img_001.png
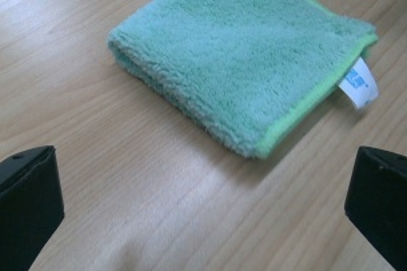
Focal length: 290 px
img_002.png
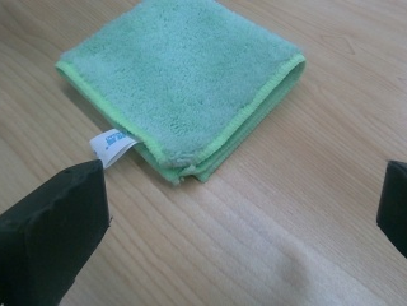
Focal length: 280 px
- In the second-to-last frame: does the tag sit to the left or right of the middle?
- Right.
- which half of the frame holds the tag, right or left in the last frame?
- Left.
